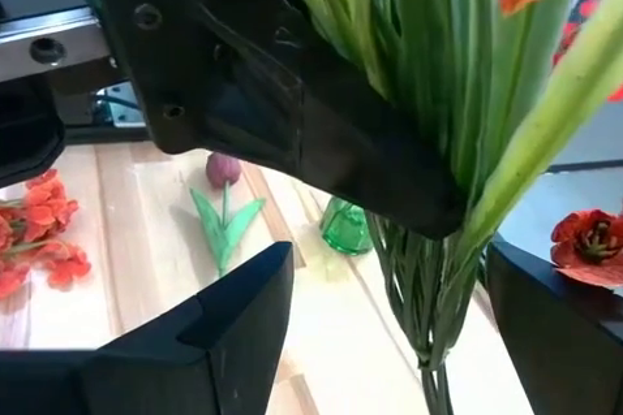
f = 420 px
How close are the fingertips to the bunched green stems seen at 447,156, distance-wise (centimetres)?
3.8
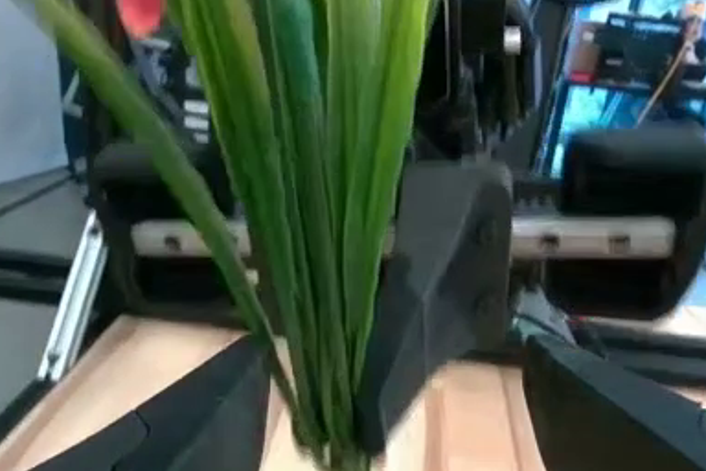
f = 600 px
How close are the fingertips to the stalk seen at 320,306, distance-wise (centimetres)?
2.0
